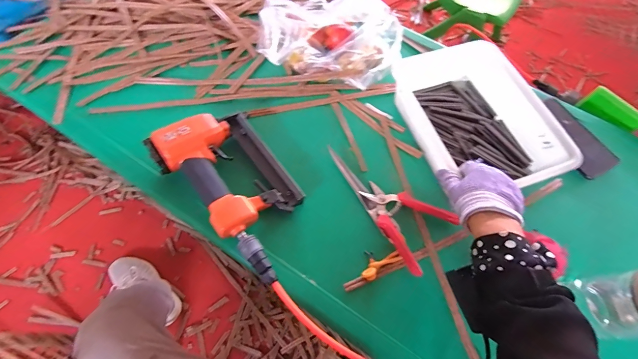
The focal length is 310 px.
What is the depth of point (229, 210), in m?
0.428
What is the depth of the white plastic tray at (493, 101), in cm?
51.9
